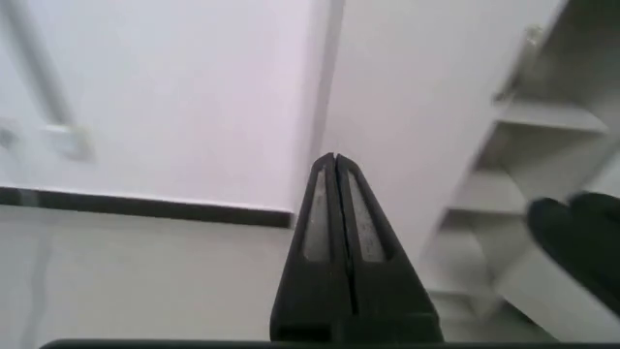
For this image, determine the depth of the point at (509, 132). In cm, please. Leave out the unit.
70.6

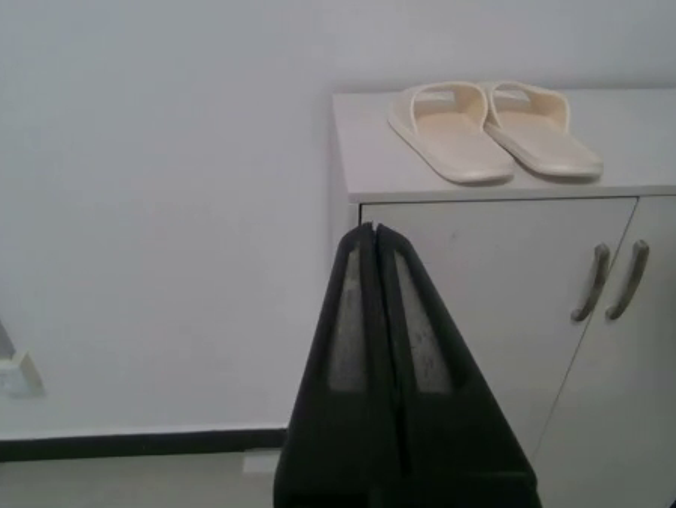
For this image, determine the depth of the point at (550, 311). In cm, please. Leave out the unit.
48.2

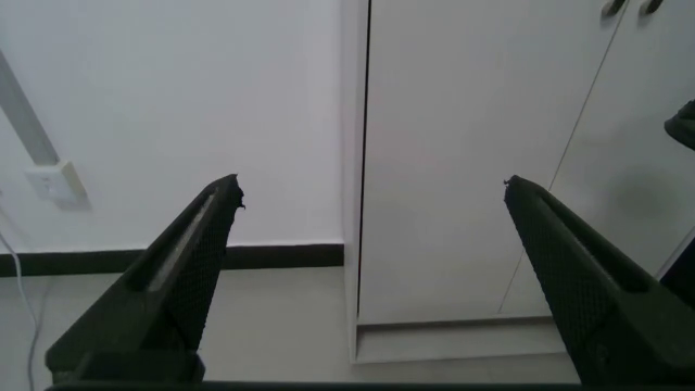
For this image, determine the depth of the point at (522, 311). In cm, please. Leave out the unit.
59.9

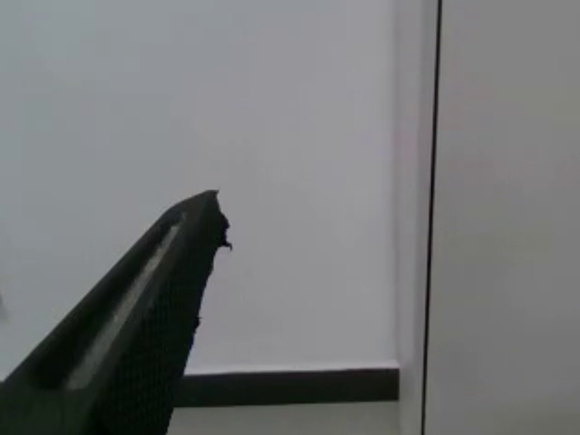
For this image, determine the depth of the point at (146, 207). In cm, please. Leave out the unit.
73.2

